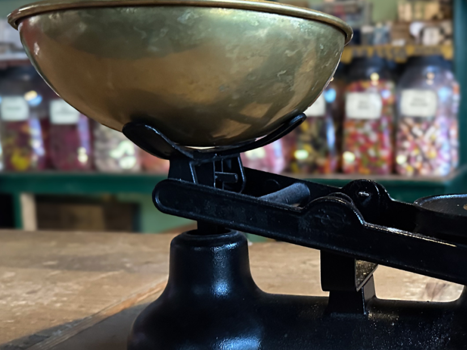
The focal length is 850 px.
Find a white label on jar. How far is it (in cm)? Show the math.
Pixel: (419, 103)
Endpoints: (399, 102), (437, 103)
Apparent span = sqrt((437 - 399)**2 + (103 - 102)**2) = 38 px
Physical span ~ 7.4 cm
Distance = focal length * physical span / apparent span = 850 * 7.4 / 38 = 165.5 cm
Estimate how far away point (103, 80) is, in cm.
85.8
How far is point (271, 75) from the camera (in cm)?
86.8
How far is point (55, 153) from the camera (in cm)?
183.3
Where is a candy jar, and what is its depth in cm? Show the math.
Pixel: (426, 118)
Endpoints: (424, 174), (429, 56)
Apparent span = sqrt((429 - 424)**2 + (174 - 56)**2) = 118 px
Physical span ~ 23.2 cm
Distance = focal length * physical span / apparent span = 850 * 23.2 / 118 = 167.1 cm
